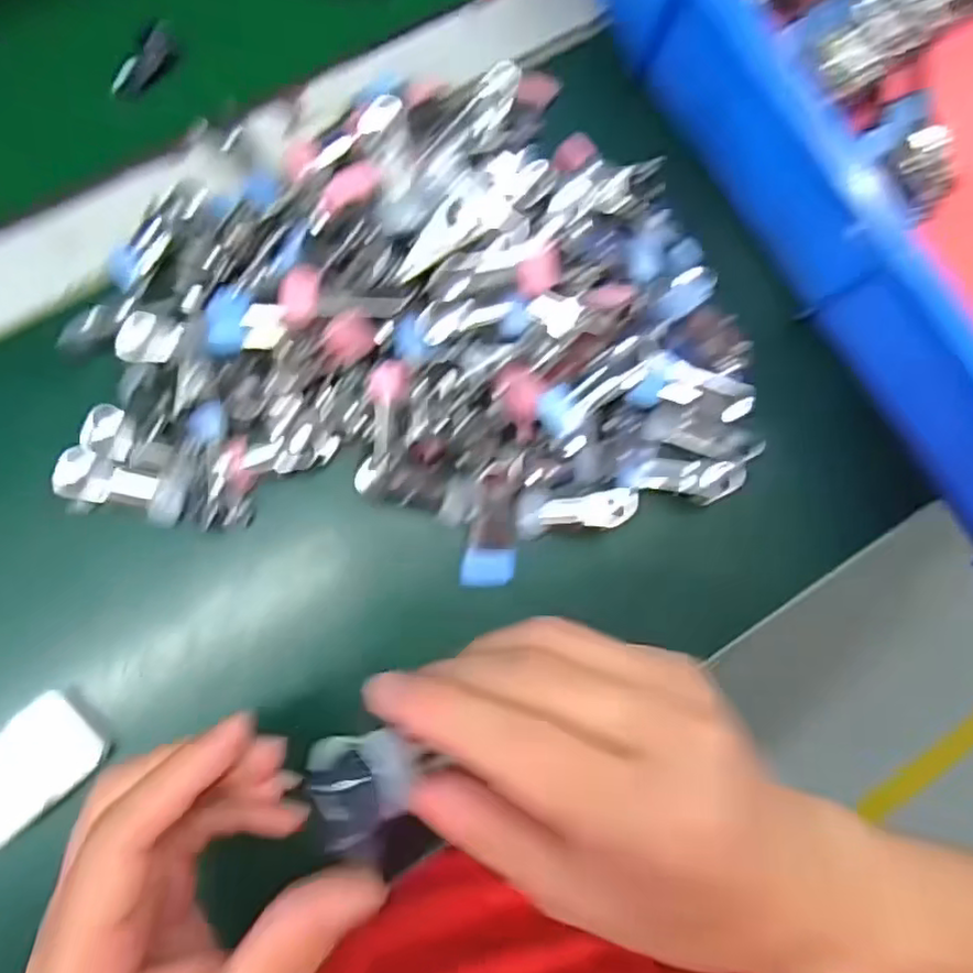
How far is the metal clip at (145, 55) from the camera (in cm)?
33.6
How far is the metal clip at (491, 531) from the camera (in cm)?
32.7
